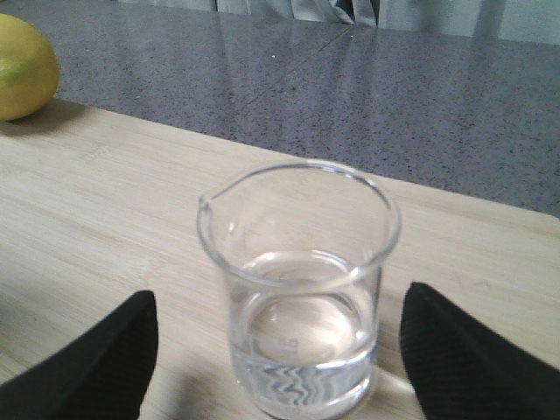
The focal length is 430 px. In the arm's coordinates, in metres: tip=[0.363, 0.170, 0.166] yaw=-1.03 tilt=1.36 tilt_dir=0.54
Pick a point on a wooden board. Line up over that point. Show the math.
Wooden board: at (101, 187)
Where the gripper would land: (290, 375)
Gap right in the picture ≈ -0.095 m
Gap up in the picture ≈ 0.115 m
Picture right, in the arm's axes = (cos(yaw), sin(yaw)) = (cos(-1.03), sin(-1.03)) = (0.515, -0.857)
Picture up, in the arm's axes = (-sin(yaw), cos(yaw)) = (0.857, 0.515)
Move = gap right × picture right + gap up × picture up = -0.095 × (0.515, -0.857) + 0.115 × (0.857, 0.515) = (0.050, 0.141) m
Target = tip + move = (0.363, 0.170) + (0.050, 0.141) = (0.413, 0.311) m
Distance to move = √(0.050² + 0.141²) = 0.150 m
Lined up to begin with (within 0.02 m)? 0.150 ≥ 0.02, so no
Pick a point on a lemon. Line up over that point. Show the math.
Lemon: at (28, 59)
Where the gripper would land: (290, 375)
Gap right in the picture ≈ -0.148 m
Gap up in the picture ≈ 0.187 m
Picture right, in the arm's axes = (cos(yaw), sin(yaw)) = (cos(-1.03), sin(-1.03)) = (0.515, -0.857)
Picture up, in the arm's axes = (-sin(yaw), cos(yaw)) = (0.857, 0.515)
Move = gap right × picture right + gap up × picture up = -0.148 × (0.515, -0.857) + 0.187 × (0.857, 0.515) = (0.084, 0.223) m
Target = tip + move = (0.363, 0.170) + (0.084, 0.223) = (0.447, 0.393) m
Distance to move = √(0.084² + 0.223²) = 0.238 m
Lined up to begin with (within 0.02 m)? 0.238 ≥ 0.02, so no
